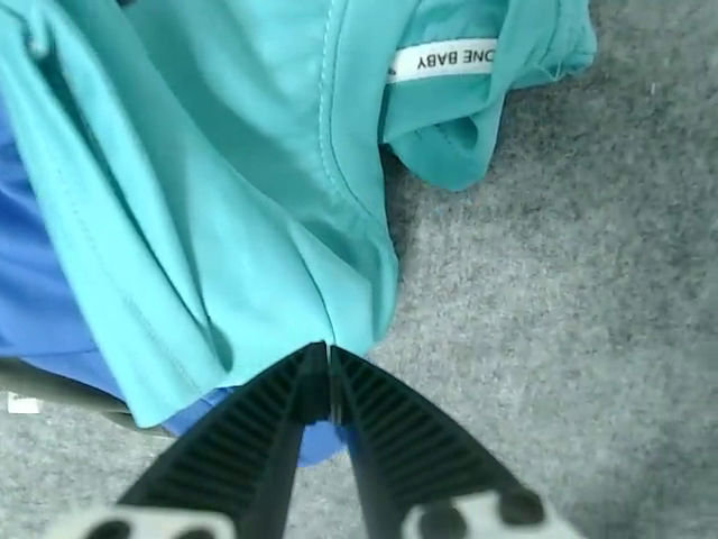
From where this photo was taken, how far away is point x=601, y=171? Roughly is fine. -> about 19 centimetres
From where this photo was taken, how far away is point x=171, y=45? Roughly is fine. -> about 11 centimetres
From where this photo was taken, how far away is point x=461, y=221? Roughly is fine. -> about 19 centimetres
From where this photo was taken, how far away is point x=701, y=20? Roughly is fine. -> about 17 centimetres
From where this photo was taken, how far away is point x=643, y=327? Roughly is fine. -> about 20 centimetres
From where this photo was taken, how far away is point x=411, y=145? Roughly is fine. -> about 16 centimetres
